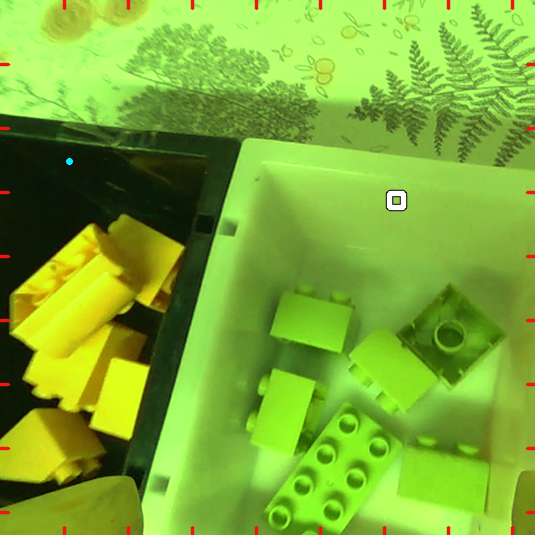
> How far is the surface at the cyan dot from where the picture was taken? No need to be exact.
Its depth is about 219 mm.
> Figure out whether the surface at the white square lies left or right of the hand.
I'm going with right.
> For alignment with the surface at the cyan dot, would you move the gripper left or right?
The surface at the cyan dot? left.
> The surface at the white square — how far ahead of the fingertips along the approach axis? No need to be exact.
113 mm ahead.
